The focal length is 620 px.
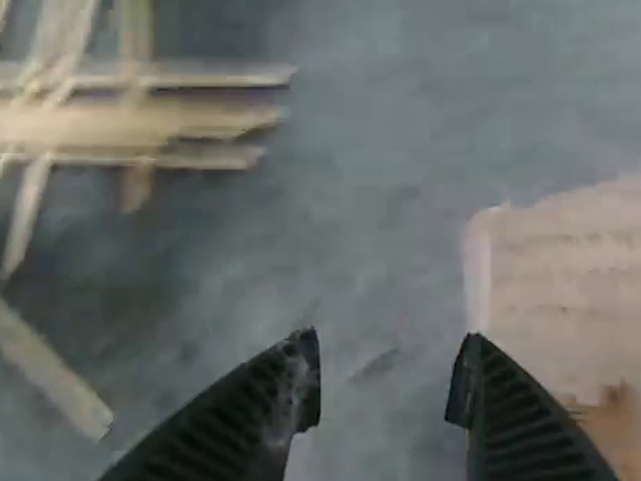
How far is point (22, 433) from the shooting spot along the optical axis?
28.6 cm

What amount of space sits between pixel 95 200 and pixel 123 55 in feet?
0.235

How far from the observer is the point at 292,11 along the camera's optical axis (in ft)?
1.104

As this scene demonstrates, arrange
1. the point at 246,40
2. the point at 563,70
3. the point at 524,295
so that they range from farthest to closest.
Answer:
the point at 563,70 > the point at 246,40 > the point at 524,295

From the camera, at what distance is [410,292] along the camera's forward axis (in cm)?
33.3

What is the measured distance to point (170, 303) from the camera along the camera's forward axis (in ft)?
0.999

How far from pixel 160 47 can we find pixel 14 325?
0.147 metres

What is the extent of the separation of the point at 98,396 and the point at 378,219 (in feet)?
0.528

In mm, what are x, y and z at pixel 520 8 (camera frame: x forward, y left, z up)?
(374, -121, 141)

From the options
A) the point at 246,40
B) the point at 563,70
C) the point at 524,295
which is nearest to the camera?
the point at 524,295

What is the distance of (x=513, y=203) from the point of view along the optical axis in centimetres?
35.3

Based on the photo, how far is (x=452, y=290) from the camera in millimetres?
339

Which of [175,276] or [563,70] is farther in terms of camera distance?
[563,70]

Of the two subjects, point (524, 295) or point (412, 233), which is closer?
point (524, 295)

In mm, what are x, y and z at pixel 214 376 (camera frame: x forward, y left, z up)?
(306, 51, -66)

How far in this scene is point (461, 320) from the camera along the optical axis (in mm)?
335

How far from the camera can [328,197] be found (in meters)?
0.328

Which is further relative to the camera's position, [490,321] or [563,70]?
[563,70]

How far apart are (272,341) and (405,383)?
2.98 inches

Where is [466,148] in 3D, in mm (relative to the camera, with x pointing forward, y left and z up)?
(350, -83, 53)

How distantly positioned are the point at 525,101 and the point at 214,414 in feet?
1.033

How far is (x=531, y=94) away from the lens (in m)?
0.365

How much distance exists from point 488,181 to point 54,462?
0.856 ft
